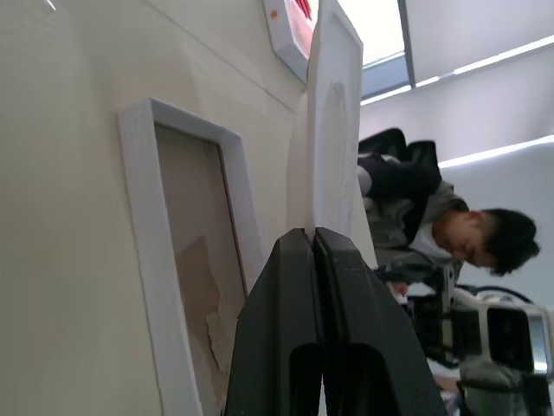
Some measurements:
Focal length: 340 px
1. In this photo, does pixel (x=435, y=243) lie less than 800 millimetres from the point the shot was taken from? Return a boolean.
false
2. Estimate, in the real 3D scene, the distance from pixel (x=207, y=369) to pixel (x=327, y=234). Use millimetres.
approximately 137 millimetres
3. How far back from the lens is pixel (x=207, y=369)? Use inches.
approximately 7.3 inches
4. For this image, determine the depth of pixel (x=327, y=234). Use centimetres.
approximately 8.9 centimetres
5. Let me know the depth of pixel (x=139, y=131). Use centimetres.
approximately 17.0 centimetres
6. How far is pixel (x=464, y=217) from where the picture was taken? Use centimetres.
approximately 105.6 centimetres
